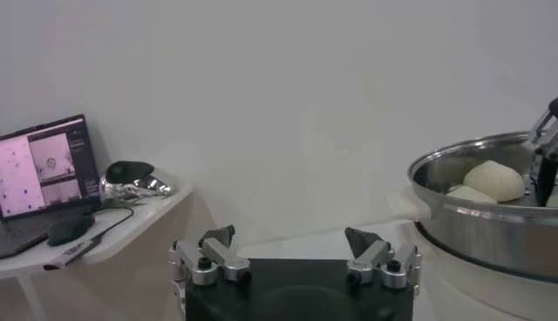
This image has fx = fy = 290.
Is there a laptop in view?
Yes, there is an open laptop on the left.
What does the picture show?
A gripper's jaws are in front of a pale wall, with an open laptop on a white surface to the left and a metal pot holding white buns to the right.
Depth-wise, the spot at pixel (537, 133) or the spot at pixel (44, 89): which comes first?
the spot at pixel (537, 133)
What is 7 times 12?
It's 84.
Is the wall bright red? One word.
No
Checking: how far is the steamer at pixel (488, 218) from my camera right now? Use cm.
27.6 cm
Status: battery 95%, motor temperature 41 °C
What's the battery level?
It's at 95%.
